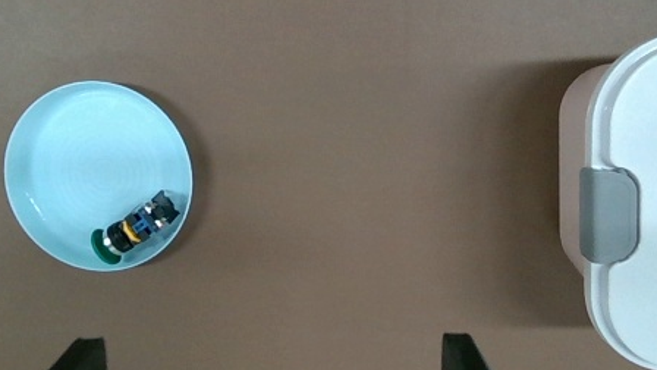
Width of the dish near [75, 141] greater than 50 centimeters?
No.
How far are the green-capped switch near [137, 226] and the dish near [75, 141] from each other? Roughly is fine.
Approximately 11 centimeters.
